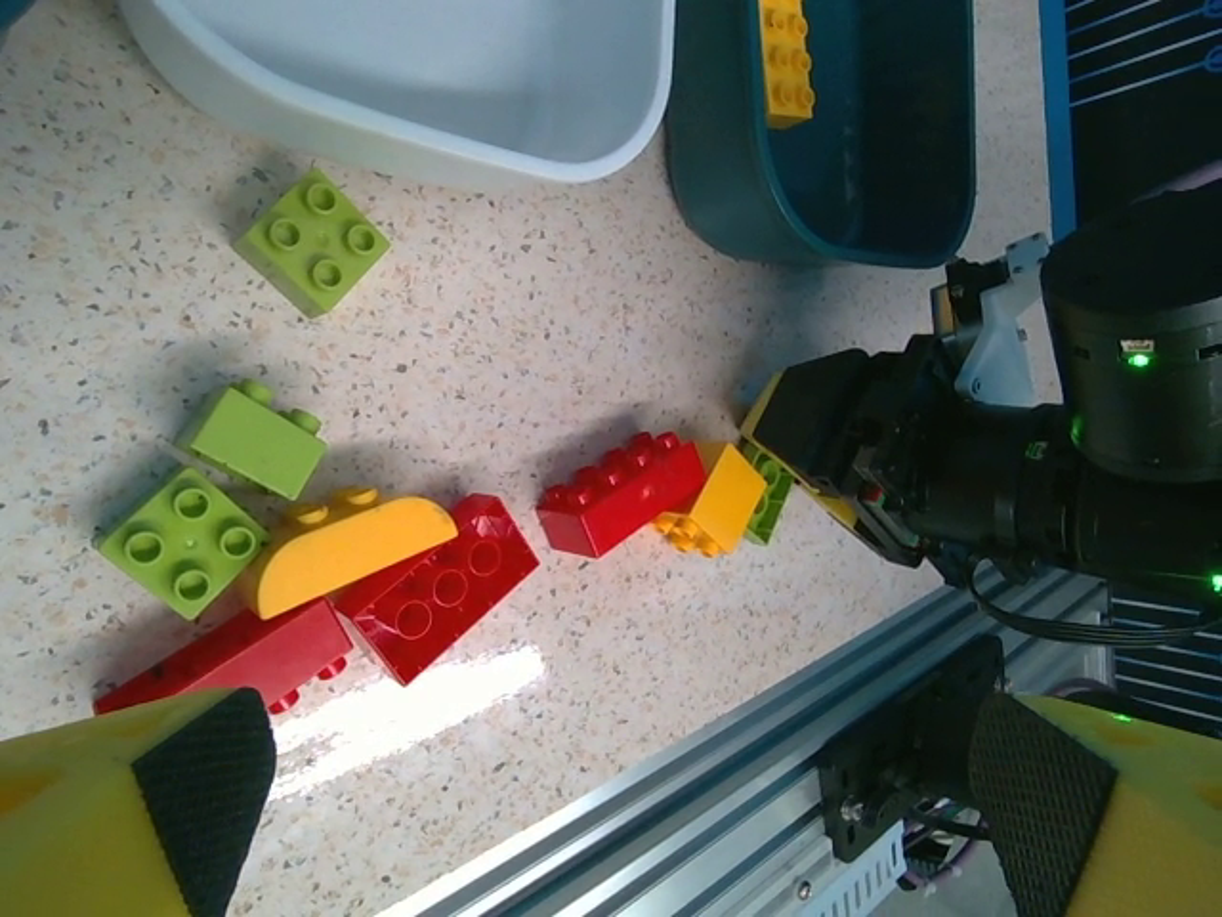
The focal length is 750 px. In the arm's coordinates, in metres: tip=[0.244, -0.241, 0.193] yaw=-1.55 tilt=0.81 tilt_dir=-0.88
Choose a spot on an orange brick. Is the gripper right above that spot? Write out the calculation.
Orange brick: at (711, 501)
Where the gripper would land: (287, 575)
Error right in the picture ≈ 0.168 m
Error up in the picture ≈ 0.017 m
Picture right, in the arm's axes = (cos(yaw), sin(yaw)) = (cos(-1.55), sin(-1.55)) = (0.021, -1.000)
Picture up, in the arm's axes = (-sin(yaw), cos(yaw)) = (1.000, 0.021)
Move = error right × picture right + error up × picture up = 0.168 × (0.021, -1.000) + 0.017 × (1.000, 0.021) = (0.021, -0.168) m
New position = tip + move = (0.244, -0.241) + (0.021, -0.168) = (0.265, -0.409) m
Length of the move = √(0.021² + (-0.168)²) = 0.169 m
Lined up (within 0.02 m)? 0.169 ≥ 0.02, so no
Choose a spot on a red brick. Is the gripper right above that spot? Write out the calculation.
Red brick: at (621, 491)
Where the gripper would land: (287, 575)
Error right in the picture ≈ 0.120 m
Error up in the picture ≈ 0.021 m
Picture right, in the arm's axes = (cos(yaw), sin(yaw)) = (cos(-1.55), sin(-1.55)) = (0.021, -1.000)
Picture up, in the arm's axes = (-sin(yaw), cos(yaw)) = (1.000, 0.021)
Move = error right × picture right + error up × picture up = 0.120 × (0.021, -1.000) + 0.021 × (1.000, 0.021) = (0.024, -0.120) m
New position = tip + move = (0.244, -0.241) + (0.024, -0.120) = (0.268, -0.361) m
Length of the move = √(0.024² + (-0.120)²) = 0.122 m
Lined up (within 0.02 m)? 0.122 ≥ 0.02, so no
